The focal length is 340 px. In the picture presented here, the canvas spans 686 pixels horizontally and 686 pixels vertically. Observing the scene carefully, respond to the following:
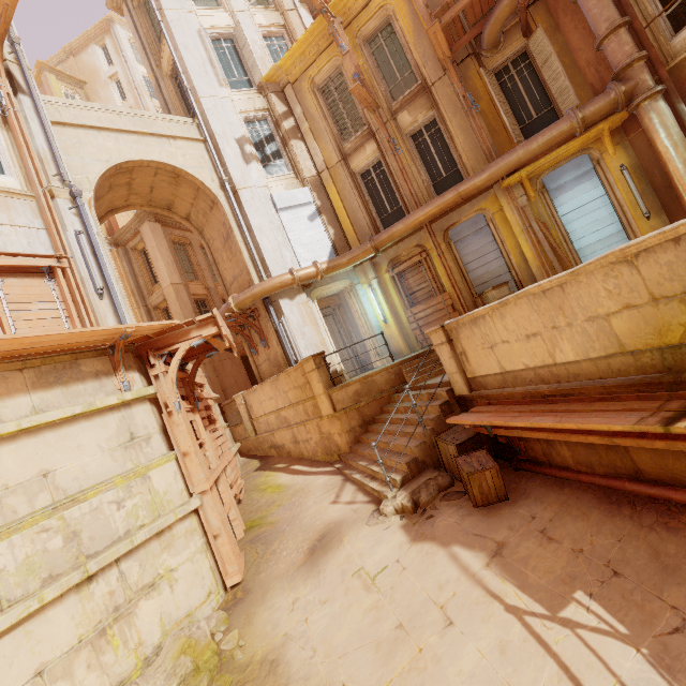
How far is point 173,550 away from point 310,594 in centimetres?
237

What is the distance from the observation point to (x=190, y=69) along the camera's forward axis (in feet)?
42.2

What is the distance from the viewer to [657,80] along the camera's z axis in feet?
27.0

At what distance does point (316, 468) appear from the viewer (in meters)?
10.7

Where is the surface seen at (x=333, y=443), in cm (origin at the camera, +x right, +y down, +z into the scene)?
(-28, 310, 1059)

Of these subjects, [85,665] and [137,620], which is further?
[137,620]

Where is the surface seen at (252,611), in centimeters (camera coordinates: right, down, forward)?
(-146, 432, 552)

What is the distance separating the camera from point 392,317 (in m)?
12.8

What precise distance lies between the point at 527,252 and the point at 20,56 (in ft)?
48.1

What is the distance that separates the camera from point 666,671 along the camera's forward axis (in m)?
2.87

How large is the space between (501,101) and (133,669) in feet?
49.8

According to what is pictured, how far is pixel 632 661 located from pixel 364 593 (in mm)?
3092

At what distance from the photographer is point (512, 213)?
10414 mm

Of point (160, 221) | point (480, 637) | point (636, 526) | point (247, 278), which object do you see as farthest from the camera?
point (160, 221)

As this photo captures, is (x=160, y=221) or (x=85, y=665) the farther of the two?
(x=160, y=221)

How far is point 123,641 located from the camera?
4.77 metres

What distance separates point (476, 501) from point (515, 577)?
4.57ft

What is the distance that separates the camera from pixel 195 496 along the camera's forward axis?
620cm

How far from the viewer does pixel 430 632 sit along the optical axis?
3984 mm

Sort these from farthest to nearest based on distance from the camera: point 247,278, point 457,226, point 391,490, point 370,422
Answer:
point 247,278 → point 457,226 → point 370,422 → point 391,490

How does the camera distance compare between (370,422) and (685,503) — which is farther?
(370,422)

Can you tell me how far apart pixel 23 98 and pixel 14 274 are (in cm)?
511

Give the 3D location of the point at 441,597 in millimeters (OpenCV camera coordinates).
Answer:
(1245, 3233, 4355)
